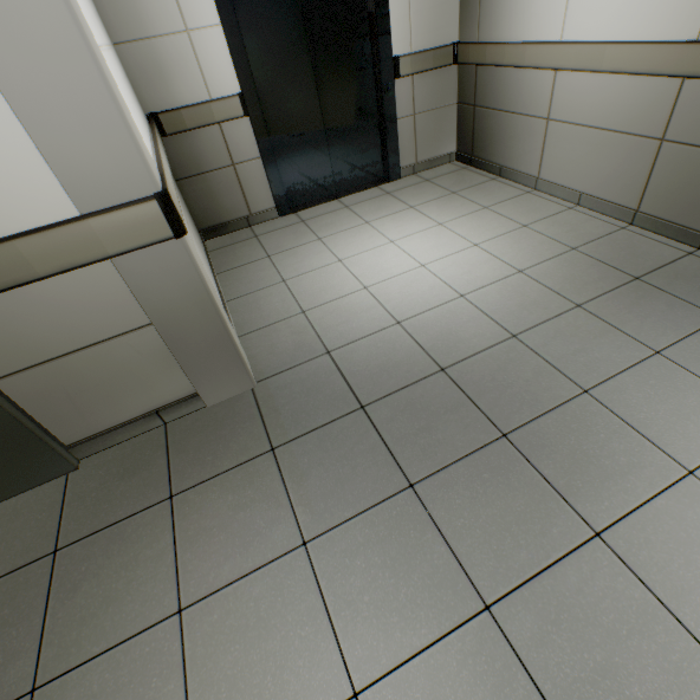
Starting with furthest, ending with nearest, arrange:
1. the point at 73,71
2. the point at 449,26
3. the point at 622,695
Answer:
the point at 449,26 → the point at 73,71 → the point at 622,695

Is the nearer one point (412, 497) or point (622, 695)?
point (622, 695)

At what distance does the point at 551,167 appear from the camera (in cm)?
334

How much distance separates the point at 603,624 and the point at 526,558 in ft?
0.88

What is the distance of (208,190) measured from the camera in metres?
3.65

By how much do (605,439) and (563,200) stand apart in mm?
2561

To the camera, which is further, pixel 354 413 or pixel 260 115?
pixel 260 115

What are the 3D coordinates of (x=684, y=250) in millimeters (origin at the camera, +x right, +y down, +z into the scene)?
(2324, -697, 2543)

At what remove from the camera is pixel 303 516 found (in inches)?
64.7

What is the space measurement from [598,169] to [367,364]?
8.35 feet

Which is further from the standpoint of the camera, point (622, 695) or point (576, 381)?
point (576, 381)

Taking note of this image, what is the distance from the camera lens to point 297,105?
3.62 meters

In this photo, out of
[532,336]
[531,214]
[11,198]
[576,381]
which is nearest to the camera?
[11,198]

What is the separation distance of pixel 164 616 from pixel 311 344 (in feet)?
4.91

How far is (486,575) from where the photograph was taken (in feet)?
4.50

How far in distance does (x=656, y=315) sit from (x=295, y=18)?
12.0ft

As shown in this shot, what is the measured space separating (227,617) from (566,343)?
2.07m

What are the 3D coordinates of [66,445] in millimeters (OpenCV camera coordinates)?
(-1454, 486, 2006)

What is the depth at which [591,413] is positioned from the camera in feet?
5.78

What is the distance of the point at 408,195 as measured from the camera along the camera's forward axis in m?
3.96

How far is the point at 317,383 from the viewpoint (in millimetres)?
2192

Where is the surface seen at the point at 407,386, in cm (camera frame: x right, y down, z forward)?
(32, 19, 207)

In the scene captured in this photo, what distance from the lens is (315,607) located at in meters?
1.39
